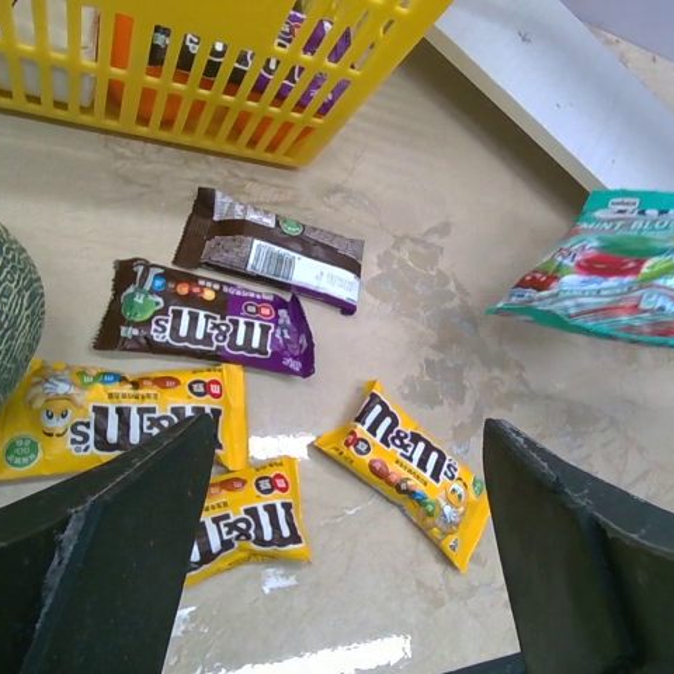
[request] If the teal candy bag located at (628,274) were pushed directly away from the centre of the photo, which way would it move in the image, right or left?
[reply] right
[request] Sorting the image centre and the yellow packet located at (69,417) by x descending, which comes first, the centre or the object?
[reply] the centre
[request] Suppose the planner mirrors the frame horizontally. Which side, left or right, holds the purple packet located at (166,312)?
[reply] right
